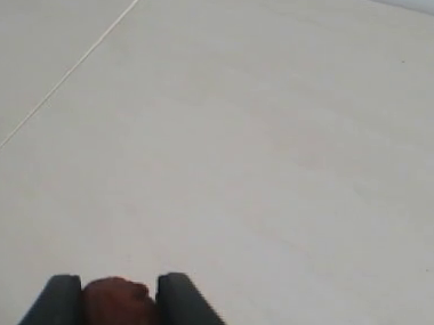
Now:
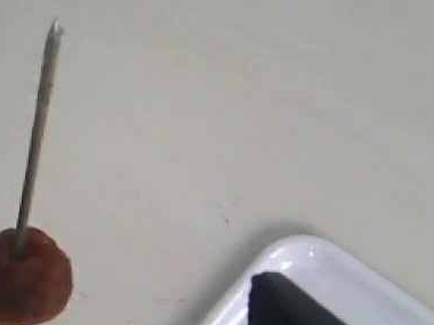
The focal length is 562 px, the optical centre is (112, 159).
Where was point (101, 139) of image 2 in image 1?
[227, 245]
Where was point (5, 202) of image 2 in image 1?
hidden
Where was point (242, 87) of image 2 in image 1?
[390, 191]
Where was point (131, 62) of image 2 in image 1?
[259, 162]
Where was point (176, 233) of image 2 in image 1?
out of view
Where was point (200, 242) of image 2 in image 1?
out of view
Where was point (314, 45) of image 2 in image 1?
out of view
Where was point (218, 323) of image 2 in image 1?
out of view
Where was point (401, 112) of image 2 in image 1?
out of view
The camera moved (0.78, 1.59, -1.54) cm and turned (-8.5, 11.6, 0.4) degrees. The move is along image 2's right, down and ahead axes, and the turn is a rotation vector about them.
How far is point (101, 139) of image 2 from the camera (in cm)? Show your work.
Match in image 1: (227, 245)
Lens distortion: small
Without the rotation = (227, 245) rotated by (8.5, -11.6, -0.4) degrees = (111, 159)
Shift in y = 159 − 139 = 20 px
Pixels from centre = 159 − 159 = 0 px
Depth = (focal length × move down − pixels from centre × move ahead) / shift = (562 × 1.59 − 0 × (-1.54)) / 20 = (893.58 − 0) / 20 = 893.58 / 20 = 44.7 cm
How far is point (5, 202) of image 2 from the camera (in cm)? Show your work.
Match in image 1: hidden, so can't triangulate
Depth ≈ 46.1 cm
